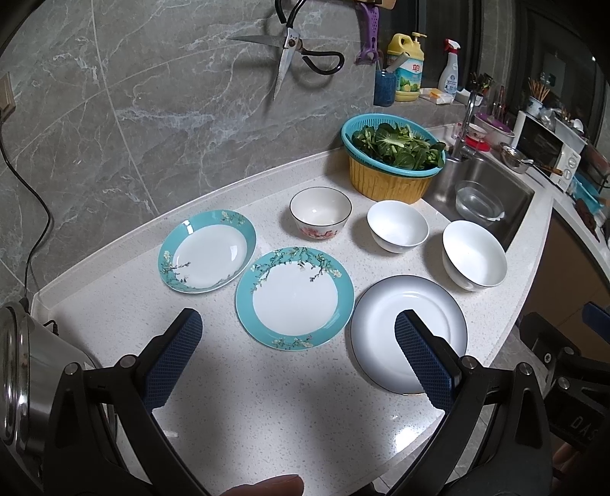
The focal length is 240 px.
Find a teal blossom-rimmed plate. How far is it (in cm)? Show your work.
Pixel: (295, 295)
Edges: (236, 298), (353, 298)
Size in pixels = 353 − 236 = 117 px
Physical size ≈ 17.8 cm
Depth = focal length × physical size ÷ size in pixels = 240 × 17.8 ÷ 117 = 36.5 cm
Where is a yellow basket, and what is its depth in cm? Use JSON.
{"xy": [378, 185], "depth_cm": 47.3}
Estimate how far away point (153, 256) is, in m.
0.42
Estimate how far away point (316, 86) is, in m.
0.42
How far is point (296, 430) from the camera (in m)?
0.23
